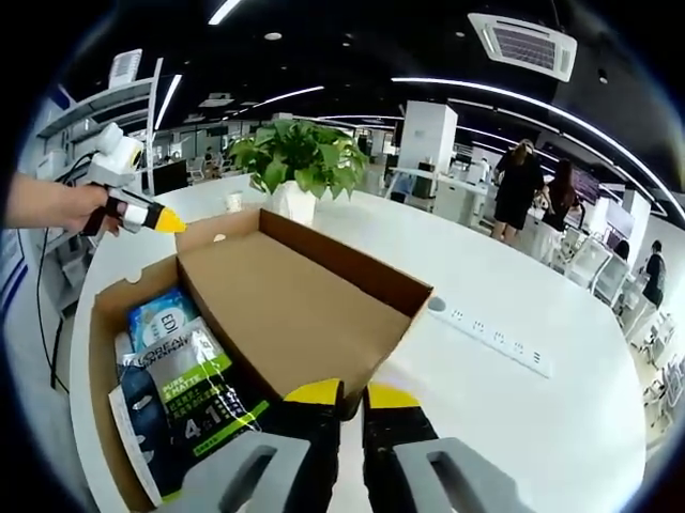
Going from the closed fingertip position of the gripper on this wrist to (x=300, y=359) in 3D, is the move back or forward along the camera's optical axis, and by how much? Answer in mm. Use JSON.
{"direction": "forward", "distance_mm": 22}

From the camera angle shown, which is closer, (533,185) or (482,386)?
(482,386)

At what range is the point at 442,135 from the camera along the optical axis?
437.2 centimetres

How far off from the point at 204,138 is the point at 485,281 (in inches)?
284.32

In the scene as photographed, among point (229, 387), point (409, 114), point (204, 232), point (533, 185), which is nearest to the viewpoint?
point (229, 387)

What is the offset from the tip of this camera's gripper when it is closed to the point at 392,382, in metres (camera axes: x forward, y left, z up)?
(0.111, -0.037, -0.069)

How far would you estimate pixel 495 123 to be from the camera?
4.067 meters

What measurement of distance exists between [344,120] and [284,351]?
715.3 centimetres

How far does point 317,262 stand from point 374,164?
643.9 cm

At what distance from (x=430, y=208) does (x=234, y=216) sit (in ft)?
13.537

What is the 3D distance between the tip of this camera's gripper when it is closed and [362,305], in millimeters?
87

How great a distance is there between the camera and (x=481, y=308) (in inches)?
14.68

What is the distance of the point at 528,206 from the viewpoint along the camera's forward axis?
74.43 inches

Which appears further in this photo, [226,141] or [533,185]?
[226,141]

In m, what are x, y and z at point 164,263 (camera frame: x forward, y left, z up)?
(0.237, 0.261, 0.017)

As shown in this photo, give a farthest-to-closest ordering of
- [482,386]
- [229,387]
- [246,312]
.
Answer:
[482,386] > [246,312] > [229,387]

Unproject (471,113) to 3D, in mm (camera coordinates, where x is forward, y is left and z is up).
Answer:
(4139, -3147, 4225)

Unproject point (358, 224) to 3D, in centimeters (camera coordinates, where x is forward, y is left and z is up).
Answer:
(66.6, -2.2, 15.1)

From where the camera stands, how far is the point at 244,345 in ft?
0.499

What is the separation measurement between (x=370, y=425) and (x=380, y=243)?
0.518m

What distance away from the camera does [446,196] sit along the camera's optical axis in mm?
2775

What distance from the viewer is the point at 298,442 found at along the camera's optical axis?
0.055 m

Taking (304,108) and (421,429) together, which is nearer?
(421,429)

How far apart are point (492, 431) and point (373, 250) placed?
436 millimetres

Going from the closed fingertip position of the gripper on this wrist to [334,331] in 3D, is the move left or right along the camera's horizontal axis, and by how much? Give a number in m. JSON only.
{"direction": "left", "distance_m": 0.024}

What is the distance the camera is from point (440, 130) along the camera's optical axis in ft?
14.233

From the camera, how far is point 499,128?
4.254 metres
